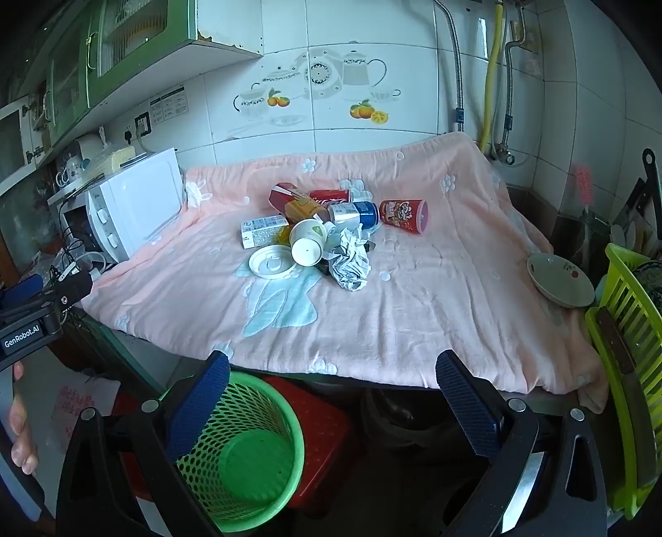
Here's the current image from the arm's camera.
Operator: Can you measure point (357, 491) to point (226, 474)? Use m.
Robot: ~0.405 m
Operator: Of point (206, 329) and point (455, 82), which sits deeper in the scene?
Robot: point (455, 82)
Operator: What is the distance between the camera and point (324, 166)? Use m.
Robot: ~0.628 m
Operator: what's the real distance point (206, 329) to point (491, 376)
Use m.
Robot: ~0.408 m
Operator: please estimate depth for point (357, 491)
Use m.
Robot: ~0.572 m
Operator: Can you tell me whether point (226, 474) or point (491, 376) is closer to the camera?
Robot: point (491, 376)
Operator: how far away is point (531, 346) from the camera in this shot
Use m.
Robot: ~0.282 m
